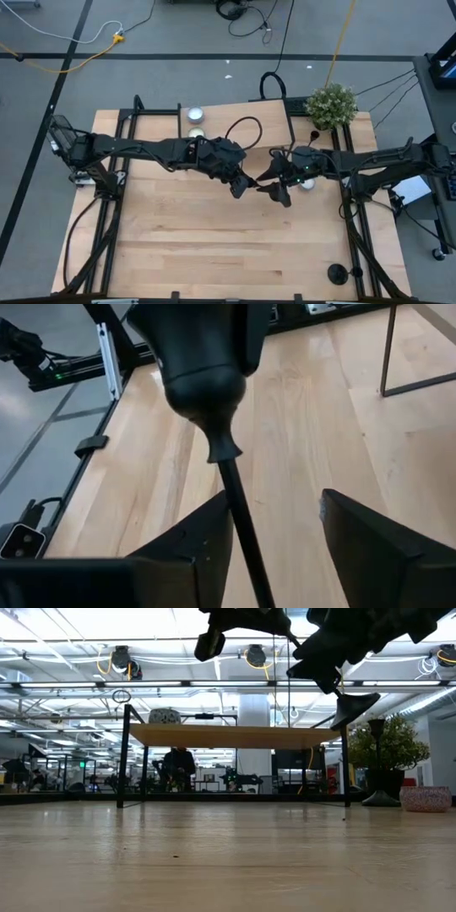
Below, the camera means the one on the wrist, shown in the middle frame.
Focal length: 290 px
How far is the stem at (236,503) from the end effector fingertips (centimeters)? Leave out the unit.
2.4
